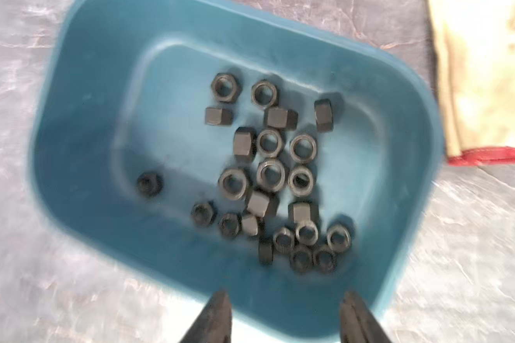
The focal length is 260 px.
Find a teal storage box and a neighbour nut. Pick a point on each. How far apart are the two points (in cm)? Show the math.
Teal storage box: pixel (150, 36), depth ≈ 21.3 cm
Neighbour nut: pixel (243, 145), depth ≈ 19.4 cm
Gap in the image plane ≈ 11.5 cm
Depth gap = 21.3 − 19.4 = 1.9 cm
Total distance = √(gap in the image plane² + depth gap²) = √(11.5² + 1.9²) = 11.7 cm
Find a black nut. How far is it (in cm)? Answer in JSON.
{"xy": [324, 111], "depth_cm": 18.8}
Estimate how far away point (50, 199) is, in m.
0.169
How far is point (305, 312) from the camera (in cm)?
17.7
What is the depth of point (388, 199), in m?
0.192
